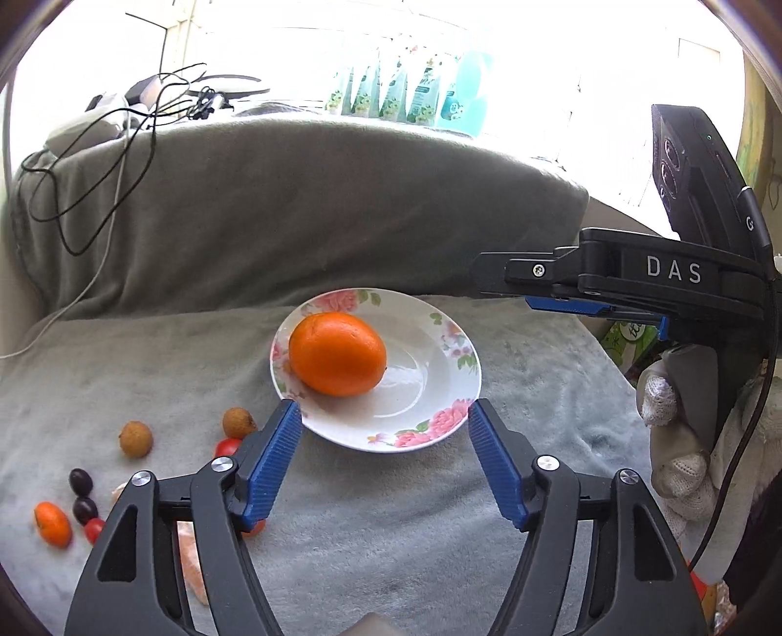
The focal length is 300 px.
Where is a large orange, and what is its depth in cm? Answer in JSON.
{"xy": [337, 352], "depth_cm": 20.5}
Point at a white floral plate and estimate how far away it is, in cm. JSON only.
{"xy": [454, 406], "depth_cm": 22.9}
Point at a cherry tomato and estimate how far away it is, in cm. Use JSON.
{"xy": [227, 445], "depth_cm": 16.8}
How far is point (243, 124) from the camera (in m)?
0.208
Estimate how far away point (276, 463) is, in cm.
8.3
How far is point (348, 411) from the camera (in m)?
0.227
